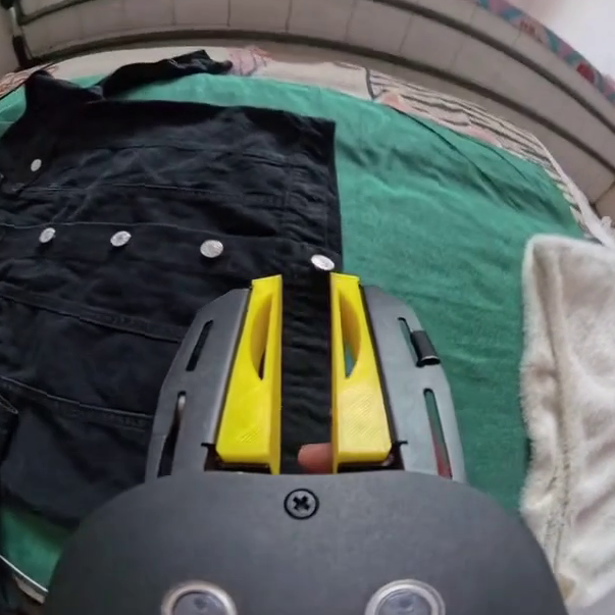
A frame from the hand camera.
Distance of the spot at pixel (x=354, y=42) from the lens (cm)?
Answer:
84.0 cm
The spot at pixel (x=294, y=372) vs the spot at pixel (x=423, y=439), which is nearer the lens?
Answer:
The spot at pixel (x=423, y=439)
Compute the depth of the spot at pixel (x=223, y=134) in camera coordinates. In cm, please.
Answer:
32.9 cm
